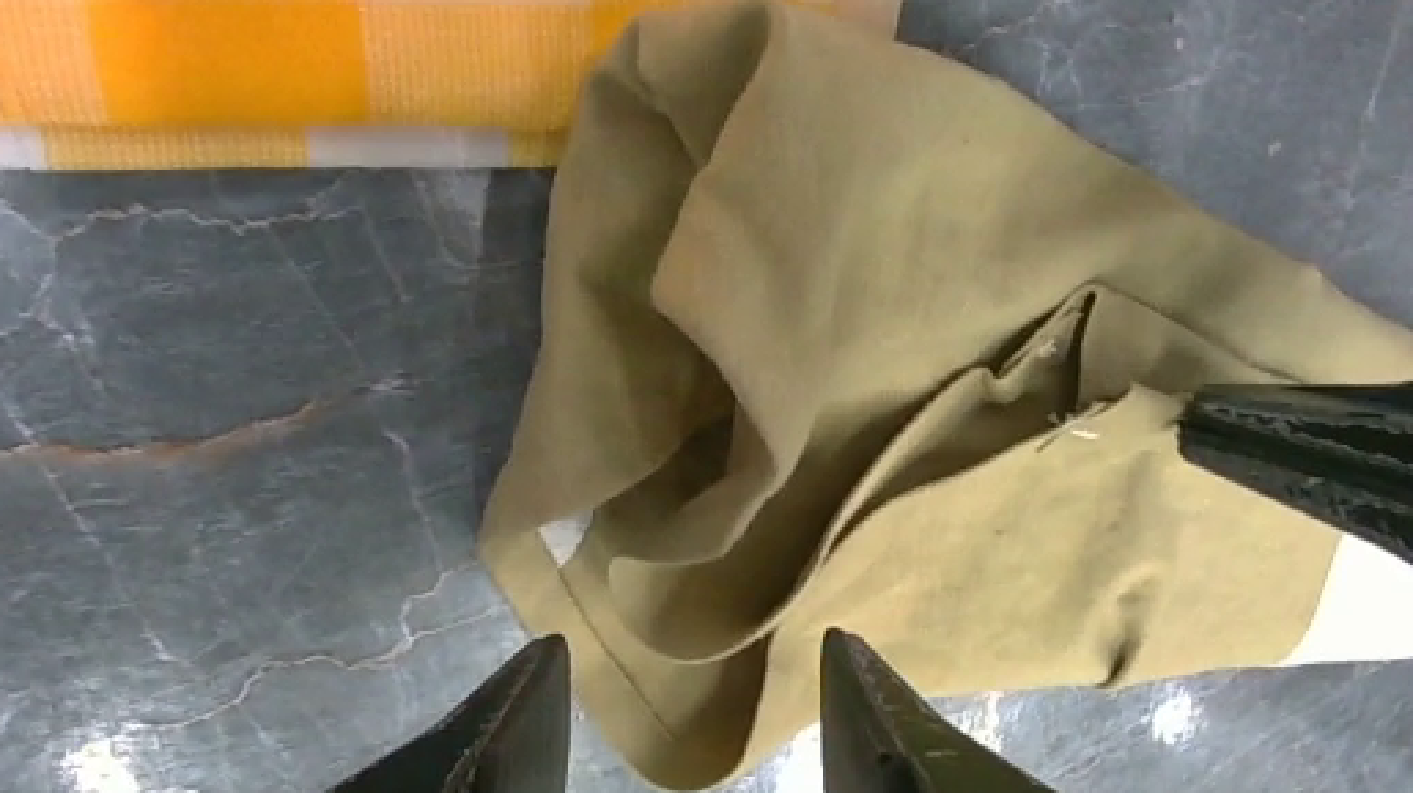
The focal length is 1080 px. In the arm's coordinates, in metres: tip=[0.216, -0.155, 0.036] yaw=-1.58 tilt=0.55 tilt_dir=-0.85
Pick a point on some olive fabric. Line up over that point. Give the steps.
Olive fabric: at (882, 336)
Where the gripper would land: (637, 587)
Error right in the image ≈ 0.038 m
Error up in the image ≈ 0.036 m
Image right, in the arm's axes = (cos(yaw), sin(yaw)) = (cos(-1.58), sin(-1.58)) = (-0.009, -1.000)
Image up, in the arm's axes = (-sin(yaw), cos(yaw)) = (1.000, -0.009)
Move = error right × image right + error up × image up = 0.038 × (-0.009, -1.000) + 0.036 × (1.000, -0.009) = (0.036, -0.038) m
Goal = tip + move = (0.216, -0.155) + (0.036, -0.038) = (0.252, -0.193) m
Length of the move = √(0.036² + (-0.038)²) = 0.052 m
Lined up before the move (within 0.02 m)? 0.052 ≥ 0.02, so no
